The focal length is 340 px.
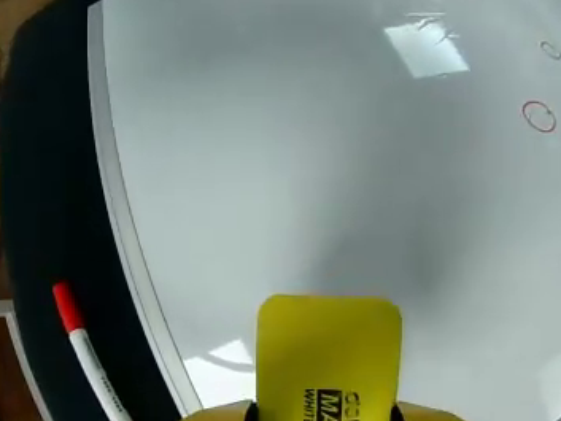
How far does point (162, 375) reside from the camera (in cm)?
19.7

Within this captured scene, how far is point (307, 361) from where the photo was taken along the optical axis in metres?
0.101

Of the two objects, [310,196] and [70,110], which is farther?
[70,110]

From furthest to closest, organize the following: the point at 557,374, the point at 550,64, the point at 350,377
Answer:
the point at 550,64
the point at 557,374
the point at 350,377

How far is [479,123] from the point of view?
8.87 inches

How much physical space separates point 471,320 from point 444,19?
0.876ft

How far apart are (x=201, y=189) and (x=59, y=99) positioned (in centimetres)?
18.9

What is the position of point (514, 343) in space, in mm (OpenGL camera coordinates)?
(169, -93, -185)

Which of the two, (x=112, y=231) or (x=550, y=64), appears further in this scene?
(x=550, y=64)

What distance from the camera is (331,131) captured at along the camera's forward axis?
22.6 centimetres

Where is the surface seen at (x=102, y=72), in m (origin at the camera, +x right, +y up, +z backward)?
(-0.162, 0.129, -0.253)

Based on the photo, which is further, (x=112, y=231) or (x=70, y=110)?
(x=70, y=110)

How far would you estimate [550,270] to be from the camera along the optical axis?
0.642 ft

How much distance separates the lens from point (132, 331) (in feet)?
0.675

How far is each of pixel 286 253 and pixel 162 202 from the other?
3.63 inches

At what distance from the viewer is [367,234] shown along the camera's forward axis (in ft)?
0.685

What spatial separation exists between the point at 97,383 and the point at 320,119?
245mm

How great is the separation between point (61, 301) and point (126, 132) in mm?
134

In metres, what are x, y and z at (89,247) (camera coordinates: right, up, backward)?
(-0.144, -0.022, -0.221)

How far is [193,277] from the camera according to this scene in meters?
0.208

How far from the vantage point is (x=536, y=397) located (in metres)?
0.173

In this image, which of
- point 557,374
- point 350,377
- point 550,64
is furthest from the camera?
point 550,64
